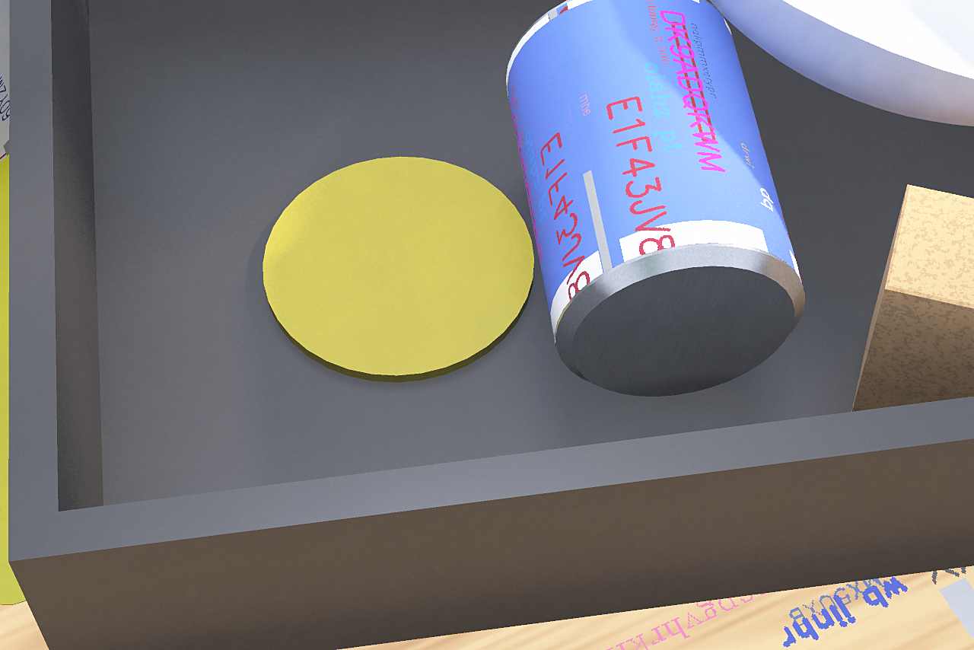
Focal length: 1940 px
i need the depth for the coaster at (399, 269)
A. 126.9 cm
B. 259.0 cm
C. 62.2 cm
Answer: C
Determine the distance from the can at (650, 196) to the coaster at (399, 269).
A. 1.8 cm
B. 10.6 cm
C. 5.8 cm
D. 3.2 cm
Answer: B
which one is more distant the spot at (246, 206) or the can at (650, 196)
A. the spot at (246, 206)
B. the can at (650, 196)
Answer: A
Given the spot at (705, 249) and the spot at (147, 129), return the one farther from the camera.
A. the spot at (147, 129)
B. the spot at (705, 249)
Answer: A
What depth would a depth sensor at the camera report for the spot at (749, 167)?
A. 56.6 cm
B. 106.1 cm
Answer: A
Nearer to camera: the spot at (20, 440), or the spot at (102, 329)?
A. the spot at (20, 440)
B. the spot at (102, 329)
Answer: A
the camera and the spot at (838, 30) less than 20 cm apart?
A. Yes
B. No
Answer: B
